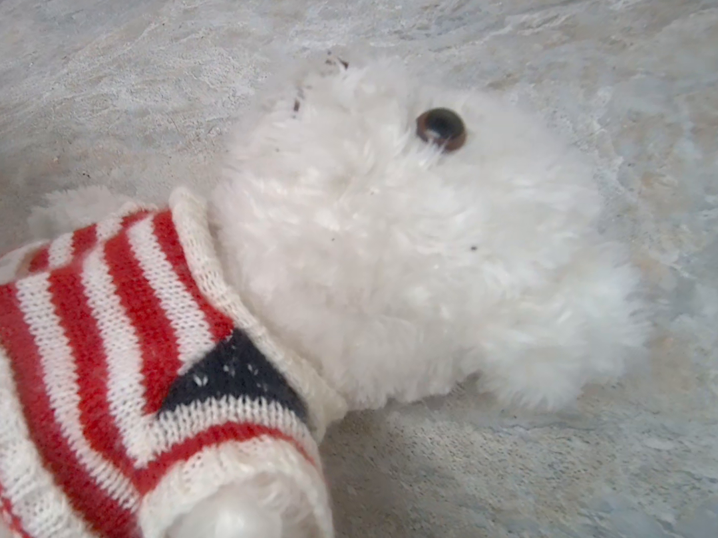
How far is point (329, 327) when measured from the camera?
0.442 ft

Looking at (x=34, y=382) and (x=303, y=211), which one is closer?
(x=34, y=382)

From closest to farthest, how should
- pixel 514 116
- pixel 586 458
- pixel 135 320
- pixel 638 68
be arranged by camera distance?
1. pixel 135 320
2. pixel 514 116
3. pixel 586 458
4. pixel 638 68

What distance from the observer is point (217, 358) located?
105 millimetres

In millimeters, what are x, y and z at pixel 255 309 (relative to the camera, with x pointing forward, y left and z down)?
(127, 30, 11)

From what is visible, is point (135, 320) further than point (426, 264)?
No

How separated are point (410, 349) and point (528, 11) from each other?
296 millimetres

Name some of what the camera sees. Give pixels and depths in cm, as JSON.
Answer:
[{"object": "red-and-white striped sweater", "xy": [102, 350], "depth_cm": 10.2}]

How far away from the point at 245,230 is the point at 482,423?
0.400 ft

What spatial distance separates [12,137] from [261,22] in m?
0.22

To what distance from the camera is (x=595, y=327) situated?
15.1 cm

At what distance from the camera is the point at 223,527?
0.246 feet

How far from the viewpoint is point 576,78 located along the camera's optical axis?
0.32 metres

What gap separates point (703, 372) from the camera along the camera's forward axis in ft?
0.68

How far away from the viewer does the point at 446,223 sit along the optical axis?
137mm

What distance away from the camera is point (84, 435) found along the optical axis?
9.2 centimetres

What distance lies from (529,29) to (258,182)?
27.7 cm

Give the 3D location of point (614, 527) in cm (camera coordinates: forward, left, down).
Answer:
(17.3, -8.4, 8.3)
